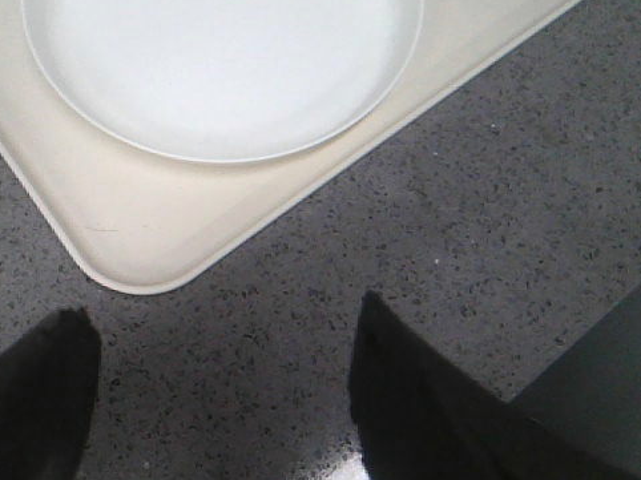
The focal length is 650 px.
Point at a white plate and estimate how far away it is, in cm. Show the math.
Position in the image: (208, 39)
Edges: (28, 40), (415, 40)
Span in the image = 415 - 28 = 387 px
Actual span ~ 17.6 cm
Depth = focal length * actual span / span in the image = 650 * 17.6 / 387 = 29.6 cm
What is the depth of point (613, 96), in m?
0.304
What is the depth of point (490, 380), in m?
0.255
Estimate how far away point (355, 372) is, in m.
0.119
